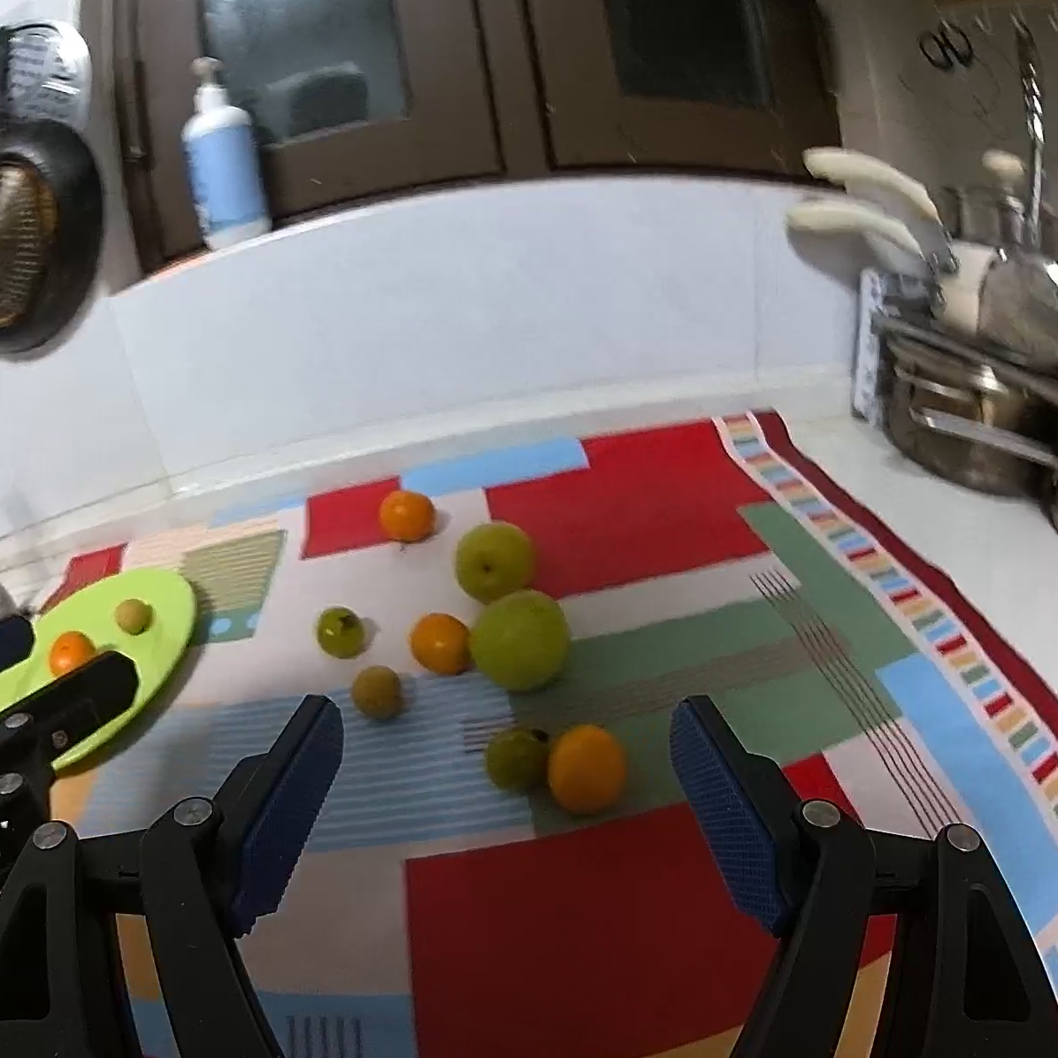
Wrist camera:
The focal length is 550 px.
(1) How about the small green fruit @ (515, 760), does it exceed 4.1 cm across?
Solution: no
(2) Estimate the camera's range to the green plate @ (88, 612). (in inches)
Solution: 14.5
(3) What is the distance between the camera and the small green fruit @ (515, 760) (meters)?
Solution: 0.215
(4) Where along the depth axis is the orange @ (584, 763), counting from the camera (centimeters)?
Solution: 20.2
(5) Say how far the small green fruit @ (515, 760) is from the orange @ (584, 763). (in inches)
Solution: 1.2
